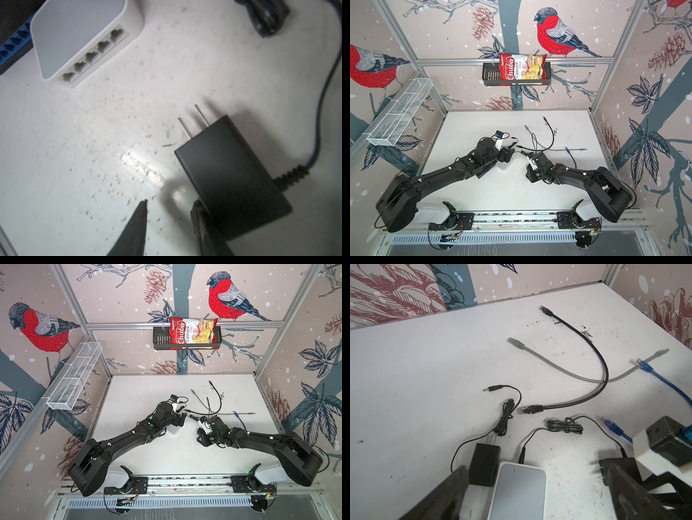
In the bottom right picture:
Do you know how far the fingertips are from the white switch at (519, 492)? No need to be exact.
I'd put it at 13 centimetres.
